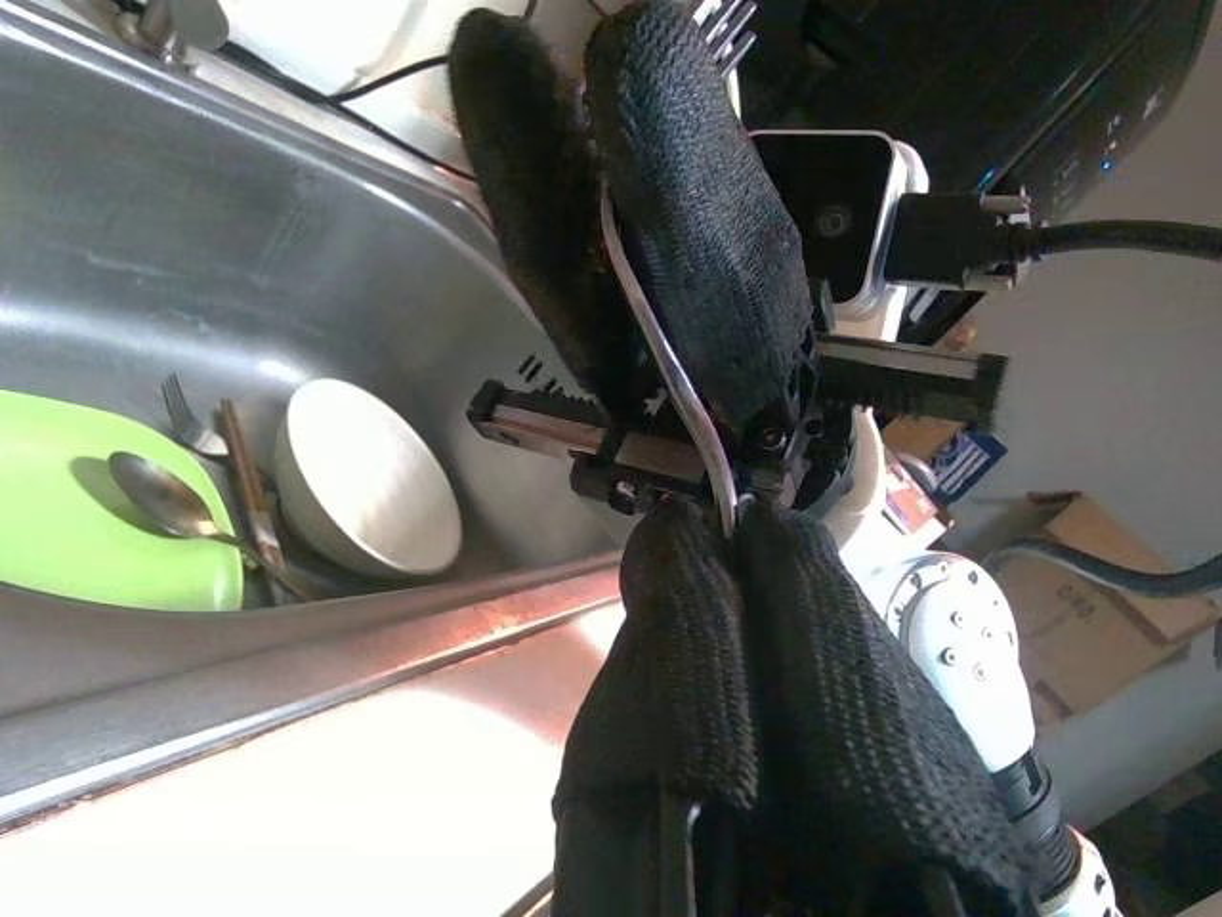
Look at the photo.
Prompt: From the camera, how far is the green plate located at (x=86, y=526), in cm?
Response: About 39.0 centimetres.

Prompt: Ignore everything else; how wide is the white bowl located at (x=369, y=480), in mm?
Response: About 155 millimetres.

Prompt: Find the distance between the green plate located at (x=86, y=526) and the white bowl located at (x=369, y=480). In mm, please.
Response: About 196 millimetres.

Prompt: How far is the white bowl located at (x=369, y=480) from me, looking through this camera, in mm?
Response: About 563 millimetres.

